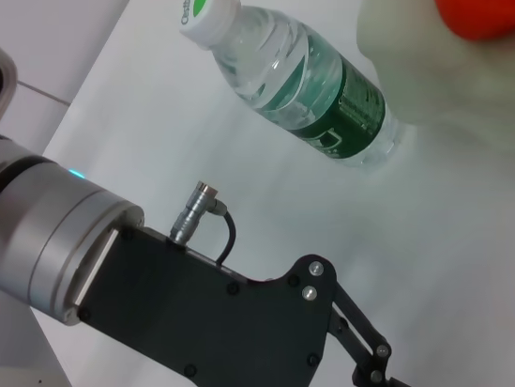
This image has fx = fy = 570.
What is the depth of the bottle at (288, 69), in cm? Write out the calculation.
Real size: about 5.6 cm
Opposite edges: (260, 113), (313, 32)
Size in the image = sqrt((313 - 260)^2 + (113 - 32)^2) = 97 px
Depth = focal length * real size / size in the image = 570 * 5.6 / 97 = 32.9 cm
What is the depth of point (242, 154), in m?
0.502
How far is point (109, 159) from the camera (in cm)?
63.3
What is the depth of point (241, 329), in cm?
22.0
